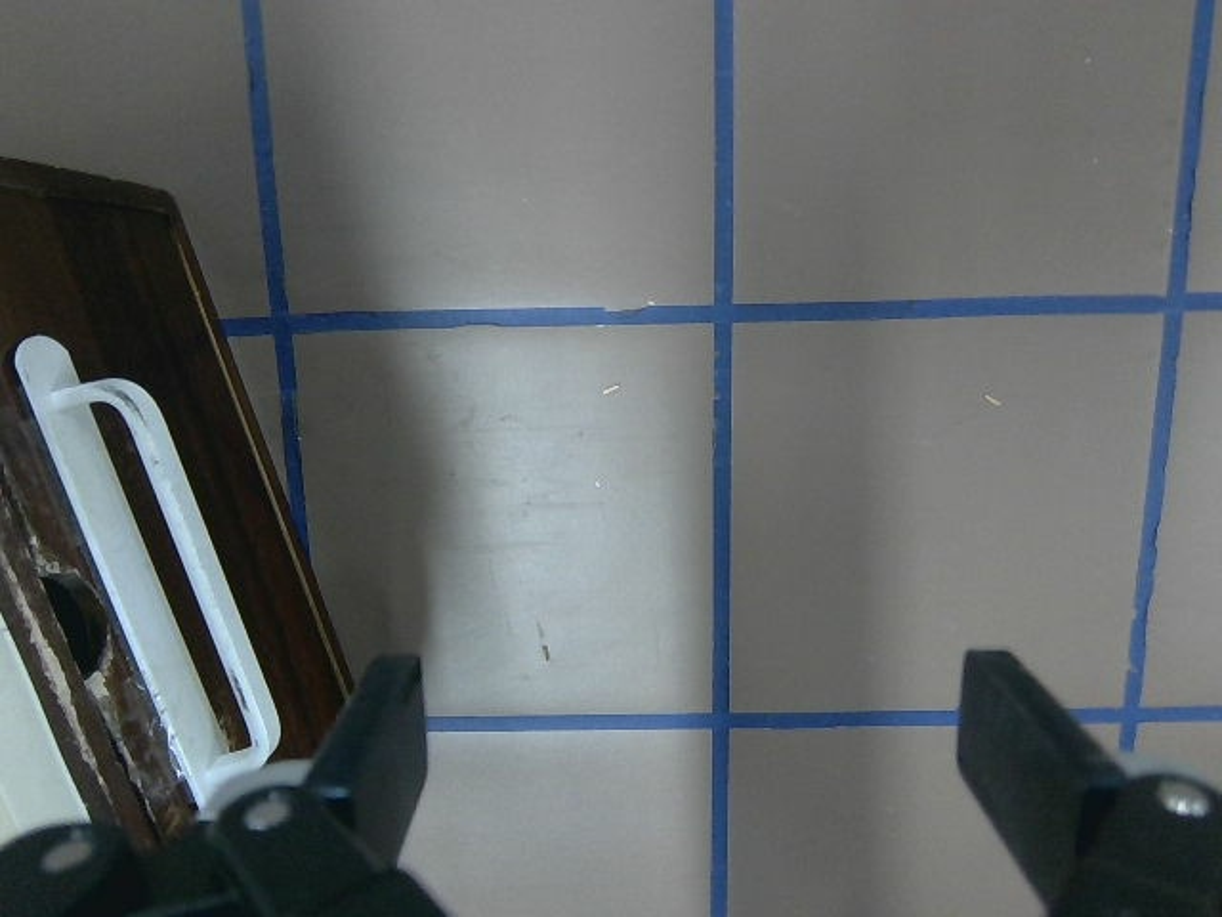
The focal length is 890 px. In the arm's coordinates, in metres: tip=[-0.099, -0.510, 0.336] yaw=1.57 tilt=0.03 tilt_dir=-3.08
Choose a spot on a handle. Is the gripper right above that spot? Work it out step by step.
Handle: at (62, 400)
Going straight down, the gripper lands at: (662, 419)
Offset right in the image ≈ -0.218 m
Offset up in the image ≈ 0.033 m
Image right, in the arm's axes = (cos(yaw), sin(yaw)) = (cos(1.57), sin(1.57)) = (0.001, 1.000)
Image up, in the arm's axes = (-sin(yaw), cos(yaw)) = (-1.000, 0.001)
Move = offset right × image right + offset up × image up = -0.218 × (0.001, 1.000) + 0.033 × (-1.000, 0.001) = (-0.033, -0.218) m
New position = tip + move = (-0.099, -0.510) + (-0.033, -0.218) = (-0.132, -0.728) m
Distance to move = √((-0.033)² + (-0.218)²) = 0.220 m
Lined up (within 0.02 m)? 0.220 ≥ 0.02, so no
